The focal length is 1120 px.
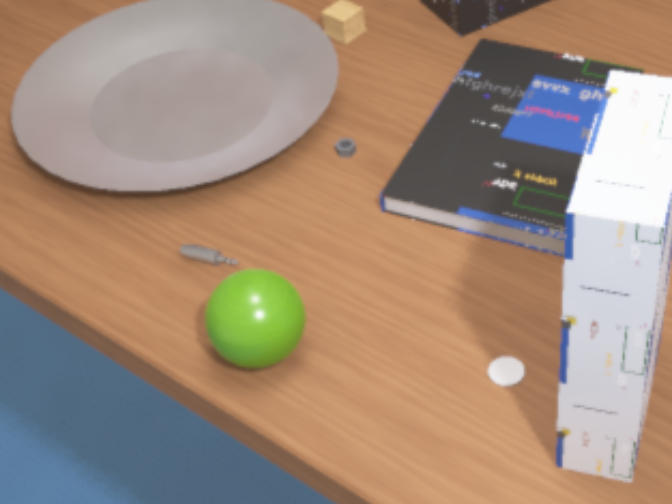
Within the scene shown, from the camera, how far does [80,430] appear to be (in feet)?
5.202

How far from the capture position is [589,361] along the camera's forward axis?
20.23 inches

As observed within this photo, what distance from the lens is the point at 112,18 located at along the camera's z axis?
0.898 metres

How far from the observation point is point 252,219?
2.450ft

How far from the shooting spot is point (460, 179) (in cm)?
72.9

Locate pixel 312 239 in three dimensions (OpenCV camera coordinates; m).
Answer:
(-0.015, -0.008, 0.727)

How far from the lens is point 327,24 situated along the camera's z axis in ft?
2.877

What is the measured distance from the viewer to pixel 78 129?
0.824 m

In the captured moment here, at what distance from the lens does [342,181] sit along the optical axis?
76.4 centimetres

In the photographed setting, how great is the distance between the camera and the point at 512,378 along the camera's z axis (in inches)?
24.65
